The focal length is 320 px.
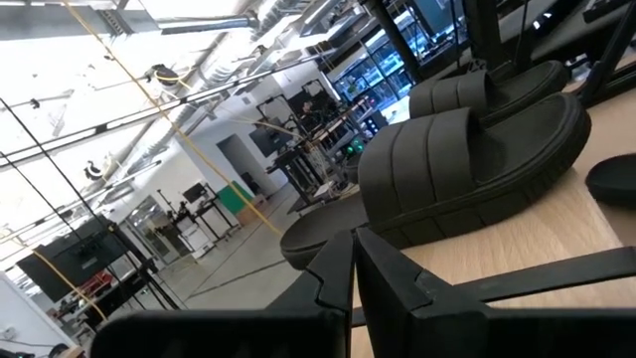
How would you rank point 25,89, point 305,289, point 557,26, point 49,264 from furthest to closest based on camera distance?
point 25,89, point 49,264, point 557,26, point 305,289

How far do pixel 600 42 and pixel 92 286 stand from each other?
2.65m

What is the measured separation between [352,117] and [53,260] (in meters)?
3.87

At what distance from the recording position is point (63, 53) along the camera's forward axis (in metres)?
2.81

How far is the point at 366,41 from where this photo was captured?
470.4cm

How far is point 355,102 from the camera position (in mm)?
4809

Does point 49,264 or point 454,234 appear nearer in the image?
point 454,234

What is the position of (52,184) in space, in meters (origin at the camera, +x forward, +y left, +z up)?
(3.563, 3.005, -0.022)

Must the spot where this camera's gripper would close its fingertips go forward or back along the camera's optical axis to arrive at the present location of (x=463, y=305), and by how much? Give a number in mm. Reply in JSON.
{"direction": "back", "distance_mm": 52}

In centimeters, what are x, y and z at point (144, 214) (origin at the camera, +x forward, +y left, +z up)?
(451.8, 248.6, -44.8)

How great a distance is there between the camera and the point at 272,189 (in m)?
5.11

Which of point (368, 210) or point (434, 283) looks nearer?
point (434, 283)

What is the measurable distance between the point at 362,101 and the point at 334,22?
1243 mm

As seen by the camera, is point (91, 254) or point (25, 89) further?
point (25, 89)

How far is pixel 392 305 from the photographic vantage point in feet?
0.22

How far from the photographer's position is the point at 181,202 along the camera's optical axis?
185.49 inches

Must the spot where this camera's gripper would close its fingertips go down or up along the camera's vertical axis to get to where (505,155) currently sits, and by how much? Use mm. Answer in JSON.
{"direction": "up", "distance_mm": 34}

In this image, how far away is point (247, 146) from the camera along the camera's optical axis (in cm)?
505.0

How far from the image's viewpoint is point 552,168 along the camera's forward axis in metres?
0.15

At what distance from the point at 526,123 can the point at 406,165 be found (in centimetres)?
8.3

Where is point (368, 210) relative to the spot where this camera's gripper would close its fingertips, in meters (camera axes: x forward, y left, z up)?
(0.090, -0.019, 0.002)

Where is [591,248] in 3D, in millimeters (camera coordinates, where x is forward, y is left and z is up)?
(125, -106, -26)

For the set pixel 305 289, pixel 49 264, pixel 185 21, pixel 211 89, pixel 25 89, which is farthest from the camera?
pixel 211 89

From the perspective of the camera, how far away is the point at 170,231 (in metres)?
4.65

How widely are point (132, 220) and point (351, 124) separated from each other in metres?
3.41

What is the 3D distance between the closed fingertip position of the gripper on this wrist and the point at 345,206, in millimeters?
154

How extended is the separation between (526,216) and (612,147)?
39.3 centimetres
